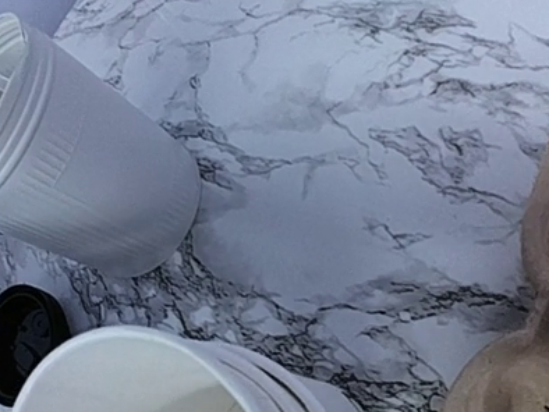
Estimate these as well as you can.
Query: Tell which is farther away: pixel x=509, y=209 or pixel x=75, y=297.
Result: pixel x=75, y=297
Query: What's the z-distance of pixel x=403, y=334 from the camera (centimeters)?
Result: 22.8 centimeters
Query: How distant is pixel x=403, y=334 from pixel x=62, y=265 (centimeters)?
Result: 25.9 centimeters
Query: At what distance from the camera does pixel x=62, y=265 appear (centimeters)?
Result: 34.6 centimeters
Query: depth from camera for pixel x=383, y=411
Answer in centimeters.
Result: 21.7 centimeters
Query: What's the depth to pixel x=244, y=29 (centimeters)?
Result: 35.3 centimeters
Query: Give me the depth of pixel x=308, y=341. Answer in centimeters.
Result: 24.6 centimeters
